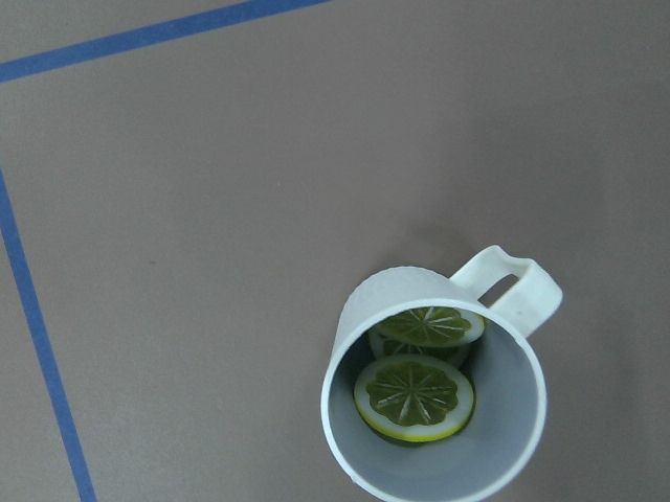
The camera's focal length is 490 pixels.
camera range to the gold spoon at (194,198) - Not in frame
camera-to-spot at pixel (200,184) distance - 27 centimeters
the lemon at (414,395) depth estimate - 24 centimeters
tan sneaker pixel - Not in frame
